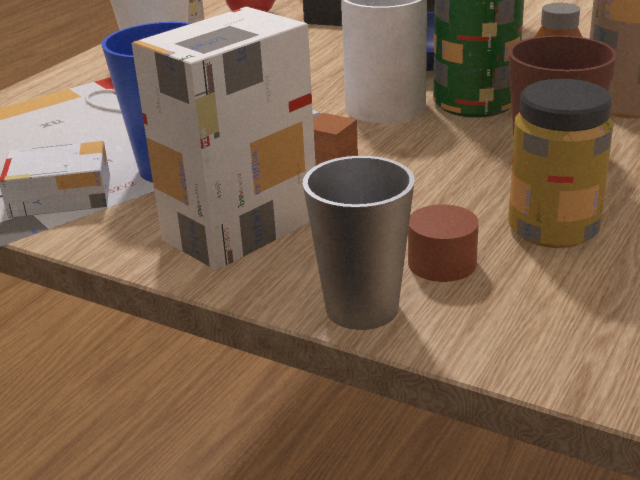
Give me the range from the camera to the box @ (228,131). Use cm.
61.6
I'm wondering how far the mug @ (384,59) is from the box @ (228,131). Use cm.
26.1
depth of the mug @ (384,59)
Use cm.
83.0
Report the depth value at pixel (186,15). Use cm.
101.5
